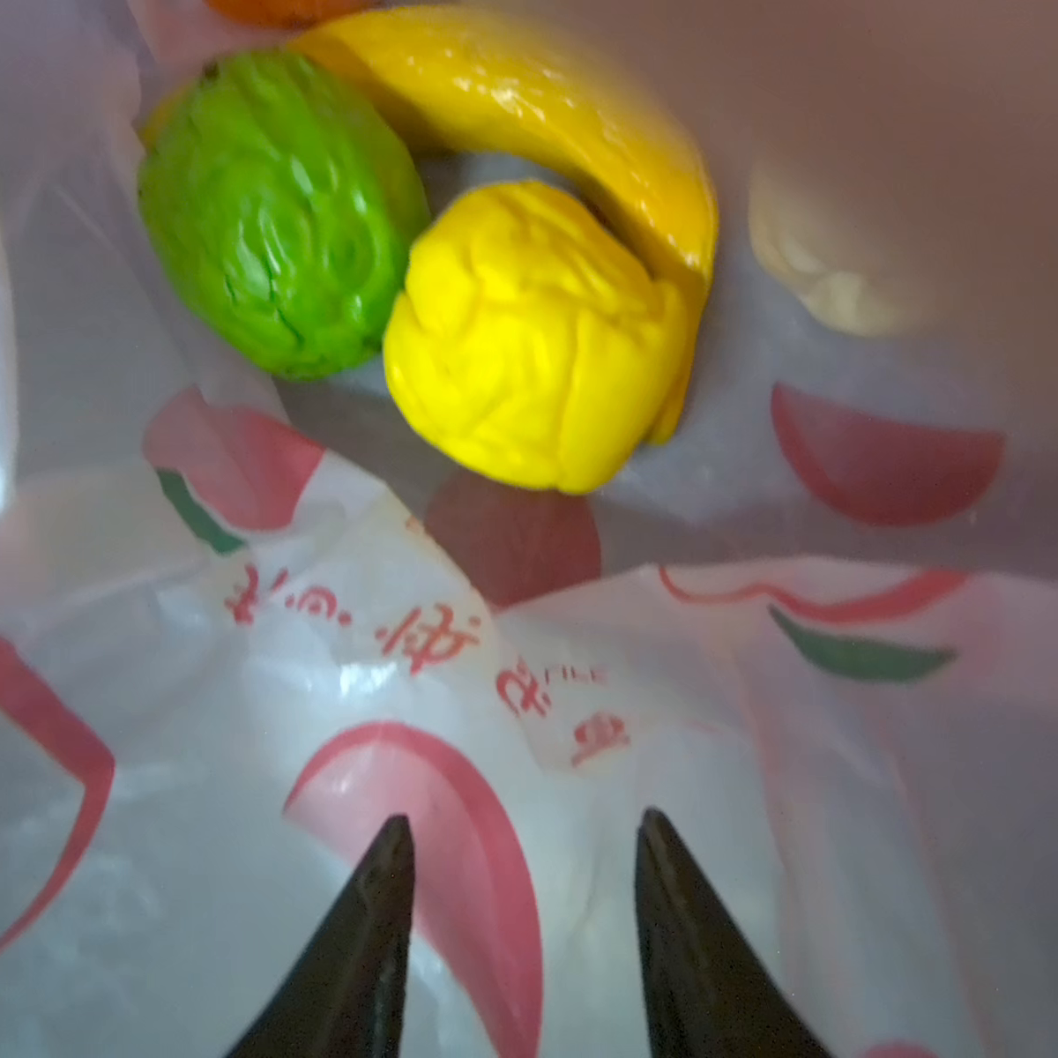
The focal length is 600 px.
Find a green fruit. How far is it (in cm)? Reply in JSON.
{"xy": [277, 218], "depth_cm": 13.0}
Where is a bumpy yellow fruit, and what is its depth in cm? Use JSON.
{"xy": [506, 301], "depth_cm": 12.1}
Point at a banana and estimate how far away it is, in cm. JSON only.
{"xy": [550, 99], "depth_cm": 15.5}
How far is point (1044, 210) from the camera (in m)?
0.16
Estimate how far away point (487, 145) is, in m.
0.17
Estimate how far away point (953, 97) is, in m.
0.16
